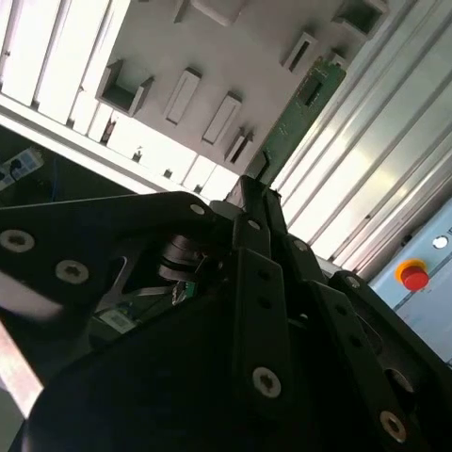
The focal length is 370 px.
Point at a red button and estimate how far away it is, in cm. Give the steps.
Location: (414, 277)
Edges: (409, 266), (420, 289)
Span in the image = √((420 - 409)² + (289 - 266)²) = 25 px
True span ≈ 3.0 cm
Distance = focal length × true span / span in the image = 370 × 3.0 / 25 = 44.4 cm
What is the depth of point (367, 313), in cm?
11.1
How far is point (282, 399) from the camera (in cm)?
6.2
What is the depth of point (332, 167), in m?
0.427
